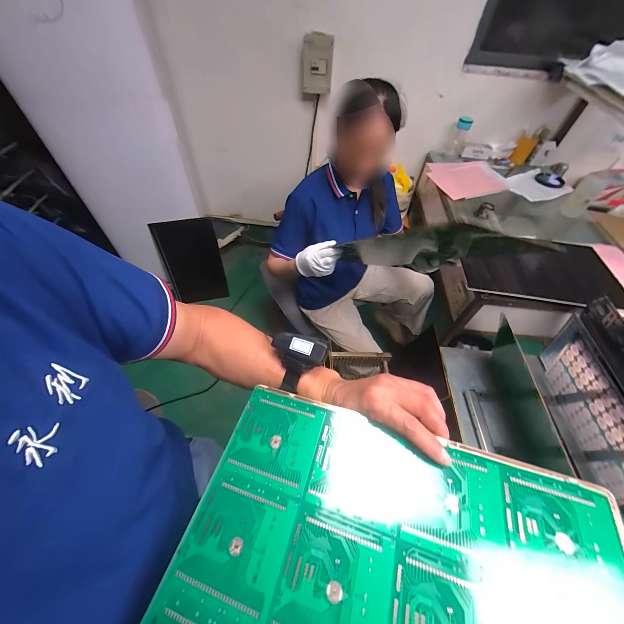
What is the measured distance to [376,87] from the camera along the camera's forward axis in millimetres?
669

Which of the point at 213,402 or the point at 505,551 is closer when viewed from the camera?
the point at 505,551

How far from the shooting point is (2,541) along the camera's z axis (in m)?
0.142

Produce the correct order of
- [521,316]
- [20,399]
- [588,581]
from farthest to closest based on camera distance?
[521,316] → [588,581] → [20,399]

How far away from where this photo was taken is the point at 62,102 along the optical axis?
1017mm

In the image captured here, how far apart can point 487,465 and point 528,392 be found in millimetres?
851

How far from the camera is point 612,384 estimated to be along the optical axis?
67.7 centimetres

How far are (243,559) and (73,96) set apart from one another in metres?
1.541

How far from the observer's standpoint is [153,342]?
0.955ft

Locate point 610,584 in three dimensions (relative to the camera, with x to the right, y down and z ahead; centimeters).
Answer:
(22.1, 20.2, 19.8)

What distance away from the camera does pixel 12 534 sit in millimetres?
146

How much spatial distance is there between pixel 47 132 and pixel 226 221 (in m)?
0.966

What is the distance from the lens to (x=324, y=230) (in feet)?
3.185

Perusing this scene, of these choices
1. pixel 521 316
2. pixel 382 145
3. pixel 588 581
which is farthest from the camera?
pixel 521 316

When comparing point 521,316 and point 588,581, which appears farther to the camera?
point 521,316

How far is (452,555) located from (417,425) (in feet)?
0.316

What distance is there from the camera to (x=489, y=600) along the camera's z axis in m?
0.196

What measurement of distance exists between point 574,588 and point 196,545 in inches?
11.50

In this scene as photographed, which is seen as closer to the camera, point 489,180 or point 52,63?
point 52,63

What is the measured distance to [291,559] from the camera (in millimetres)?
216

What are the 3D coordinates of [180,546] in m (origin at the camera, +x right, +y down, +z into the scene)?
(-0.111, 0.197, 0.225)

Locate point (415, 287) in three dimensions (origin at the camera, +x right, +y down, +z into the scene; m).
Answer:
(0.421, -0.101, 1.088)

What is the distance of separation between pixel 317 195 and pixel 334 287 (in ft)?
1.079
